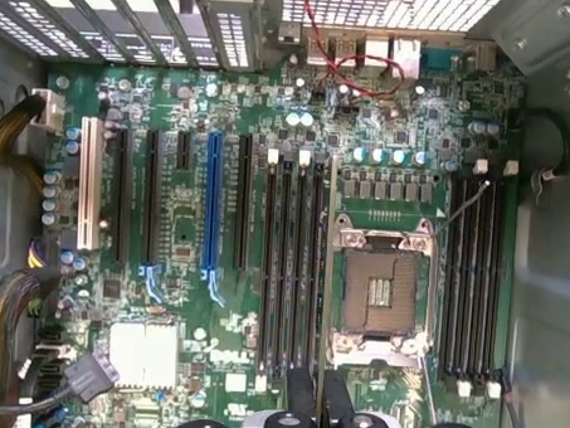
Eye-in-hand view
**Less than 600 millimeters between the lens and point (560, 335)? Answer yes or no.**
Yes.

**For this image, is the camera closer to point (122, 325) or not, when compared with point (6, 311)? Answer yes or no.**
No.

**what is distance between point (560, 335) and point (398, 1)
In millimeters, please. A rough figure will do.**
208 millimeters.

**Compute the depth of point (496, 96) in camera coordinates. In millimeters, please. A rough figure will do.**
340 millimeters.

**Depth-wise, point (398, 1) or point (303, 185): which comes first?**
Point (398, 1).

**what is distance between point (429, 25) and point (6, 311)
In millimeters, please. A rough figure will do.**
281 millimeters.

